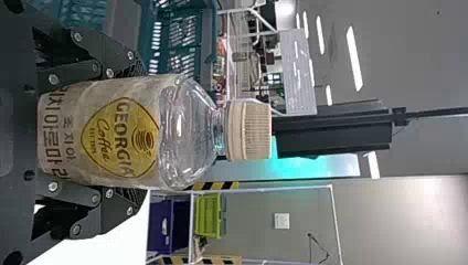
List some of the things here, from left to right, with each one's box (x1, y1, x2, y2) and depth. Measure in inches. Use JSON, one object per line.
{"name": "teal plastic crate", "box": [29, 0, 217, 89], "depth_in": 25.0}
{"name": "purple plastic crate", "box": [147, 200, 190, 254], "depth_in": 67.1}
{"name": "lime green plastic crate", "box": [195, 193, 226, 239], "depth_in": 73.5}

